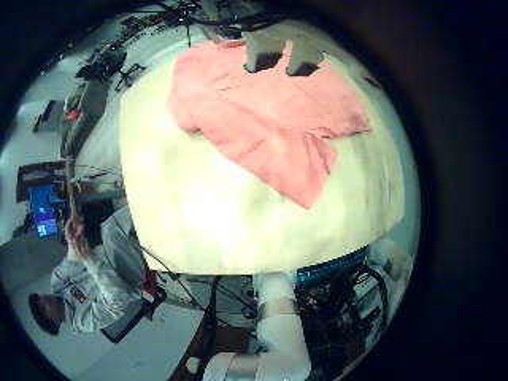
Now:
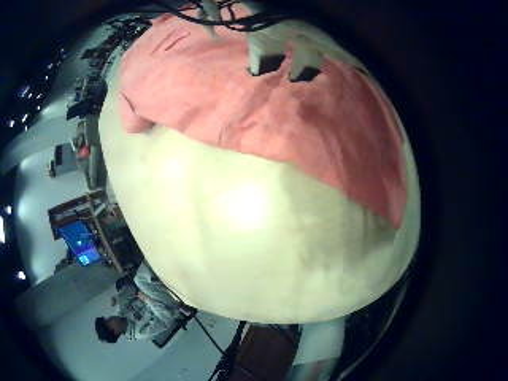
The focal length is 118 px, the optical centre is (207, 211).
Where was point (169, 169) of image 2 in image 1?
[198, 160]
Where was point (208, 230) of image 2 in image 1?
[211, 197]
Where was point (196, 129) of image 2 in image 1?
[223, 148]
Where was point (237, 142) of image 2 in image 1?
[239, 160]
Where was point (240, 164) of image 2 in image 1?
[237, 169]
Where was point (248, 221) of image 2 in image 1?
[234, 193]
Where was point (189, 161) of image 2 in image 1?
[213, 160]
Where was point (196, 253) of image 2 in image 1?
[197, 211]
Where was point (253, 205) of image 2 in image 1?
[237, 187]
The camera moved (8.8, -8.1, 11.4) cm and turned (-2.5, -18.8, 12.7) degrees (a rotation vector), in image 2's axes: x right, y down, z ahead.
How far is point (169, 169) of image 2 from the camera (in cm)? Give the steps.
Match in image 1: (198, 160)
Lens distortion: small
Corrected for the turn = (198, 160) rotated by (2.5, 18.8, -12.7) degrees = (225, 152)
Parallax in x = 225 - 169 = 56 px
Pixels from centre = 225 - 207 = 18 px
Depth = (focal length * move right - pixels from centre * move ahead) / parallax = (118 * 8.8 - 18 * 11.4) / 56 = (1038.4 - 205.2) / 56 = 833.2 / 56 = 14.9 cm
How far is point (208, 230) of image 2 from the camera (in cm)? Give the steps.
Match in image 1: (211, 197)
Lens distortion: small
Corrected for the turn = (211, 197) rotated by (2.5, 18.8, -12.7) degrees = (247, 186)
Parallax in y = 186 - 230 = -44 px
Pixels from centre = 186 - 211 = -25 px
Depth = (focal length * move down - pixels from centre * move ahead) / parallax = (118 * (-8.1) - (-25) * 11.4) / (-44) = (-955.8 - (-285)) / (-44) = -670.8 / (-44) = 15.2 cm
